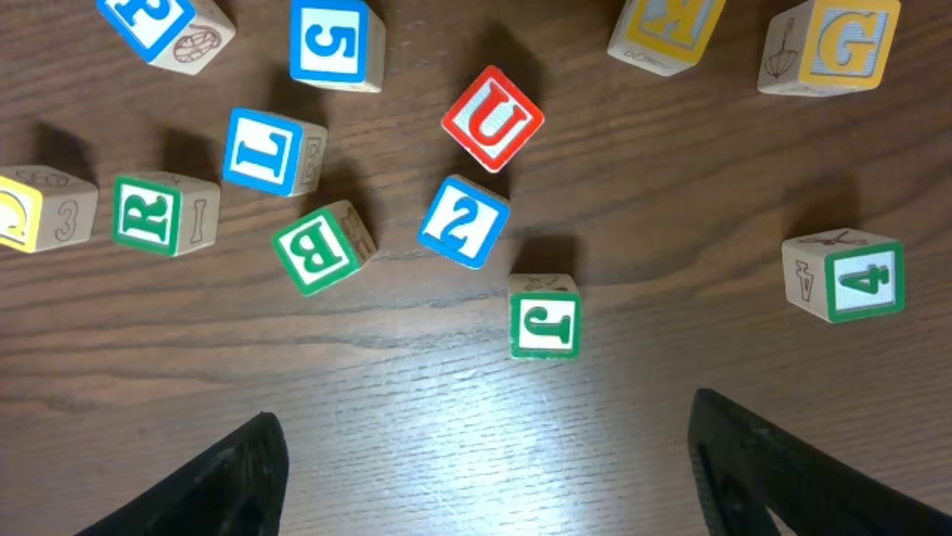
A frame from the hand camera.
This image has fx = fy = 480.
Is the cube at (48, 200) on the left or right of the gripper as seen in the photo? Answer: left
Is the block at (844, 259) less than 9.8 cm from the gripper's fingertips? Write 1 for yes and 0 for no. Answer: 0
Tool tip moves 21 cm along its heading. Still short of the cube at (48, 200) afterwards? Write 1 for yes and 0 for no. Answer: 0
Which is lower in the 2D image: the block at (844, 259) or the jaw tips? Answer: the jaw tips
